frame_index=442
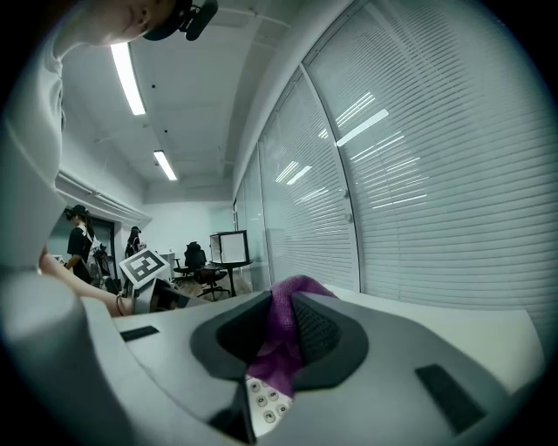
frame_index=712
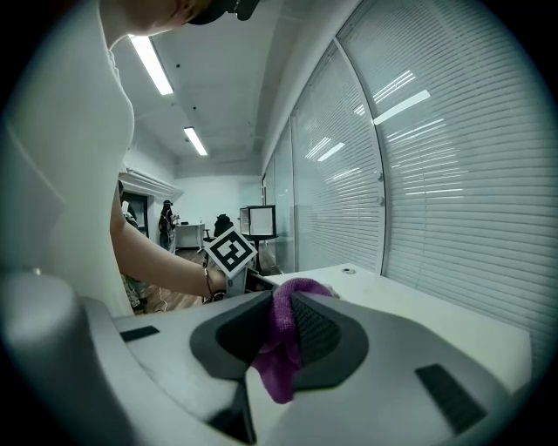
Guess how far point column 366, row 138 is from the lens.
Somewhere near 51.1 centimeters.
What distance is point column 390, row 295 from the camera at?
Somewhere near 33.4 centimeters.
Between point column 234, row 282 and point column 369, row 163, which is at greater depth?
The farther one is point column 369, row 163.
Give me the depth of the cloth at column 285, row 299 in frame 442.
About 9.7 centimeters.
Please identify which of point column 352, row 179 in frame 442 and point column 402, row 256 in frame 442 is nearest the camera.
That's point column 402, row 256 in frame 442.
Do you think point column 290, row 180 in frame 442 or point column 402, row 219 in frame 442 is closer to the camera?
It's point column 402, row 219 in frame 442.
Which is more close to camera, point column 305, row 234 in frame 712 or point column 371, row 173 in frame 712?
Going with point column 371, row 173 in frame 712.
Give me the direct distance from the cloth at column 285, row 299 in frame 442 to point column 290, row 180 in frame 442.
~97.2 centimeters
